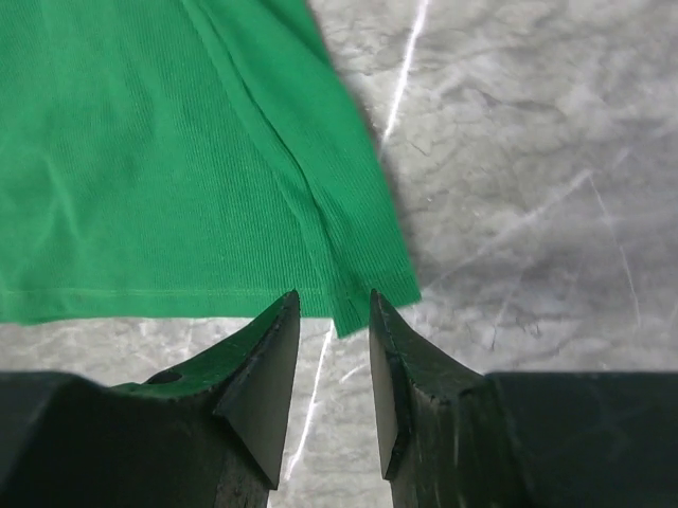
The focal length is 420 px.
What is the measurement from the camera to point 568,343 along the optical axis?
0.605ft

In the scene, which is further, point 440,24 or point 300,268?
point 300,268

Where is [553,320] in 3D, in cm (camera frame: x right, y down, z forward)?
(9.2, 3.0, 18.4)

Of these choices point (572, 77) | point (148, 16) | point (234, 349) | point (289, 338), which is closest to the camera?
point (234, 349)

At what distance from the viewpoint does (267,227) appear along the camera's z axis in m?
0.205

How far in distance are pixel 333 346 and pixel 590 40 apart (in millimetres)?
173

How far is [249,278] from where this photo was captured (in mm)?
214

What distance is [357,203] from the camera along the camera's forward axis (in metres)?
0.186

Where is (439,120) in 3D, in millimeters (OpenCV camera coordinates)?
(39, -56, 176)

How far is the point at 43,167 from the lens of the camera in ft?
0.751

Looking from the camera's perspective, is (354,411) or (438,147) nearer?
(438,147)

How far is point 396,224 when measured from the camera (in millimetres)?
186

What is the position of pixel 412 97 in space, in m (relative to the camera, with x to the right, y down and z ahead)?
(0.028, -0.066, 0.176)

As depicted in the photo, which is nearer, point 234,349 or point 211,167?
point 234,349

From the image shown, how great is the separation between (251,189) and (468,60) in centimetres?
11.3

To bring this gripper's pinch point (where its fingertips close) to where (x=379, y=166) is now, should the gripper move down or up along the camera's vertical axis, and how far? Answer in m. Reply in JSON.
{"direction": "up", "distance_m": 0.056}

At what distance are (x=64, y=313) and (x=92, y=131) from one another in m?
0.114

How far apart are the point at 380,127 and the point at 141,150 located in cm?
12.4

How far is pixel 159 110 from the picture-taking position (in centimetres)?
20.4

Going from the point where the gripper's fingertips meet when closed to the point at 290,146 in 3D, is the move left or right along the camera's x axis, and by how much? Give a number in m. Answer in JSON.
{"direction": "left", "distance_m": 0.020}

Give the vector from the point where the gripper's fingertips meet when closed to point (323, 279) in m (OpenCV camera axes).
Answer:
(-0.006, -0.005, 0.051)

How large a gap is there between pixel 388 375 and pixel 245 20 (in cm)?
16.9

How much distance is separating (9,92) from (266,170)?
0.504 ft

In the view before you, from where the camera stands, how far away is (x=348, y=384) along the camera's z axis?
0.216 meters

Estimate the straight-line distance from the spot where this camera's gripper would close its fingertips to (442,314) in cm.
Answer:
6.9

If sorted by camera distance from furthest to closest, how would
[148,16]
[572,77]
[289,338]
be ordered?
[148,16] > [572,77] > [289,338]

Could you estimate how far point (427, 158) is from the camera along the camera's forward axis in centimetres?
18.1
